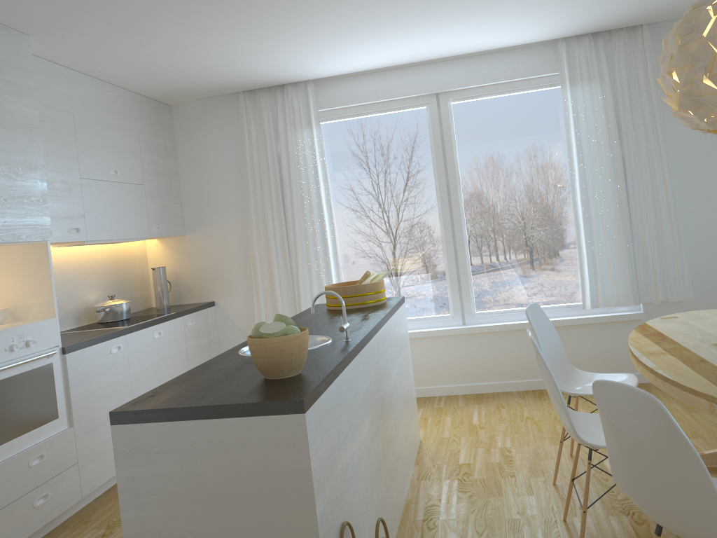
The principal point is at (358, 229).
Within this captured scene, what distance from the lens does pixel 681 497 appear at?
162 centimetres

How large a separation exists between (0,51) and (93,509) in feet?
8.43

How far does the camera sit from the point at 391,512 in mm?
2773

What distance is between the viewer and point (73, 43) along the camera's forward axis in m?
3.67

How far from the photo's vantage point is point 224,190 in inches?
212

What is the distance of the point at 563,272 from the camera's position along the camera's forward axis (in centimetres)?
496

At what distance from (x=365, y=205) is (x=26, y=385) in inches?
114

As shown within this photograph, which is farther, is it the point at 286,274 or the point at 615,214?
the point at 286,274

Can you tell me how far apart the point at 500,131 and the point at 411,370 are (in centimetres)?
216

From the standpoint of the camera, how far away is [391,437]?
2989mm

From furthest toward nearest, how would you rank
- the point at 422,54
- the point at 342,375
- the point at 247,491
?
the point at 422,54, the point at 342,375, the point at 247,491

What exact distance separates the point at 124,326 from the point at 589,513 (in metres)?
3.00

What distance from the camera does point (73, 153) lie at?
406 centimetres

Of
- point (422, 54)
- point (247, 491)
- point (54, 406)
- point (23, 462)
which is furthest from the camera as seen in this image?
point (422, 54)

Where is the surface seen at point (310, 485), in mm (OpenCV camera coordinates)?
(-133, 709, 1718)

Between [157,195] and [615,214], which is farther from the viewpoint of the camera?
[157,195]

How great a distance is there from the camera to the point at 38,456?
10.5 feet

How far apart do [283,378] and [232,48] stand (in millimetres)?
2751

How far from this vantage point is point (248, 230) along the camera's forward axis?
208 inches

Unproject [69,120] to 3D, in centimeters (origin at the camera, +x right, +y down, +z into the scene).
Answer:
(-189, -71, 405)

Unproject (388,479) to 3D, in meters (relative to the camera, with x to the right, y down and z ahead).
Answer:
(0.13, 1.13, 2.80)

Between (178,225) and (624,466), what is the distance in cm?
432

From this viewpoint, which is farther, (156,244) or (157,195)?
(156,244)
